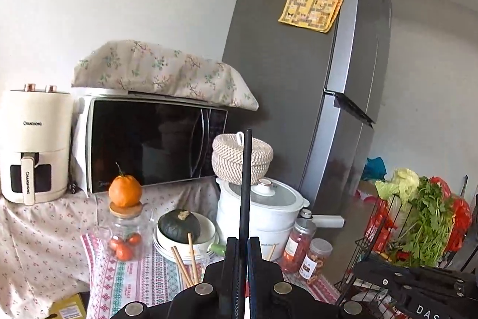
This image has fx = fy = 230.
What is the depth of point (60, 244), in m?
0.486
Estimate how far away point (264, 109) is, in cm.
88.4
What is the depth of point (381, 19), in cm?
82.4
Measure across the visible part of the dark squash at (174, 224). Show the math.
Actual size ≈ 11.0 cm
Opposite edges: (158, 220), (200, 231)
Apparent size = √((200 - 158)² + (231 - 220)²) = 43 px
